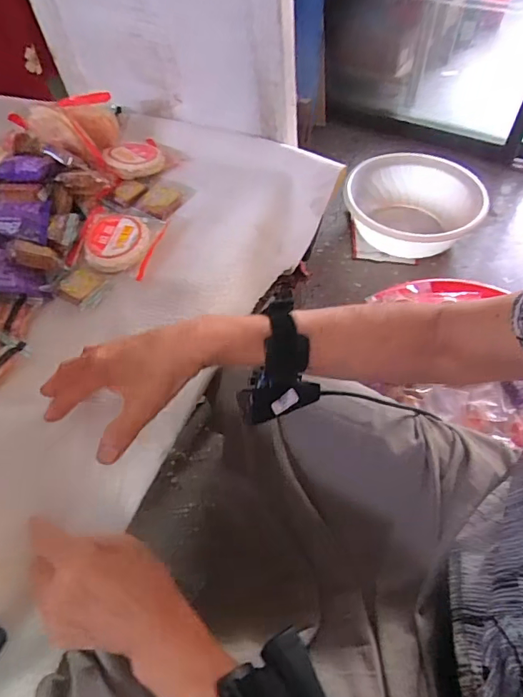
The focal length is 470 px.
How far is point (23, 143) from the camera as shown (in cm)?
64.2

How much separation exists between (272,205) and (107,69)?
1.048 feet

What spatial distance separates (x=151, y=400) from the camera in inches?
14.15

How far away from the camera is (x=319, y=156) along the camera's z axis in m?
0.598

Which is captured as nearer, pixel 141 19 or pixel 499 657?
pixel 499 657

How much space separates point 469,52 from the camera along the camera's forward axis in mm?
1756

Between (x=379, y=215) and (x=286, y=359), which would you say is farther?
(x=379, y=215)

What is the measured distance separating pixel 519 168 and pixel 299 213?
1.095 metres

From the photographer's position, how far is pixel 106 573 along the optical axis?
33.5 centimetres

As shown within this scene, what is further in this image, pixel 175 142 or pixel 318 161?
pixel 175 142

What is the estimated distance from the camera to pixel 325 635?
0.428 m

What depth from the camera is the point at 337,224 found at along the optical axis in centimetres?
129.7

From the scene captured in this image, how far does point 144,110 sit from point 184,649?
689 mm

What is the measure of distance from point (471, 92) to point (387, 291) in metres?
1.389

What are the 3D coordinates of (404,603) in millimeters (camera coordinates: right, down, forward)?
(129, 230, 428)

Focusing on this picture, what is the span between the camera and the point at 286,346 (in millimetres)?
382

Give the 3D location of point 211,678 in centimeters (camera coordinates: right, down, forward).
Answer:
(-3.3, 21.6, 31.0)

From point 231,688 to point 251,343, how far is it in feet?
0.768

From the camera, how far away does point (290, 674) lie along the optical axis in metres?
0.346

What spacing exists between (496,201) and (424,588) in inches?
48.36

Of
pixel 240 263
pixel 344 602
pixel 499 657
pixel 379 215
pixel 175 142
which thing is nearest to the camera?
pixel 499 657

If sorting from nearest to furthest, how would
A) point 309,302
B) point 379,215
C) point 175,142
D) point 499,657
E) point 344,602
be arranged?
1. point 499,657
2. point 344,602
3. point 175,142
4. point 309,302
5. point 379,215

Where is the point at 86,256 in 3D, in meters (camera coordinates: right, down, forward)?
(-0.202, -0.106, 0.547)
